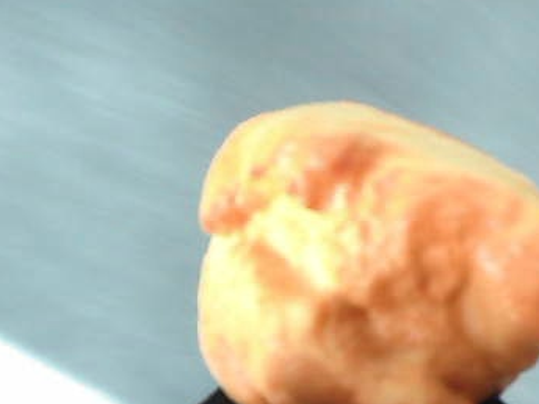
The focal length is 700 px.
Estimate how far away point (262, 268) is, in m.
0.084
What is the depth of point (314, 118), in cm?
9.0
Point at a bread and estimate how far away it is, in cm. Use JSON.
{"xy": [383, 287], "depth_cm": 8.0}
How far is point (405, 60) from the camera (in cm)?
30.6
